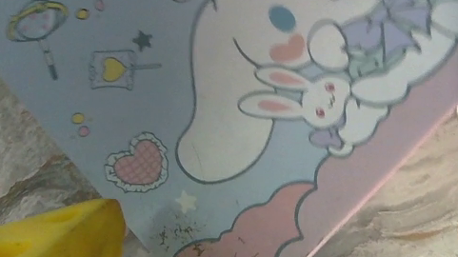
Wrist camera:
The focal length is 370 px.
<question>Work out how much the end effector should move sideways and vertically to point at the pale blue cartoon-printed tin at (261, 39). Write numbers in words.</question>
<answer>left: one centimetre, up: four centimetres</answer>
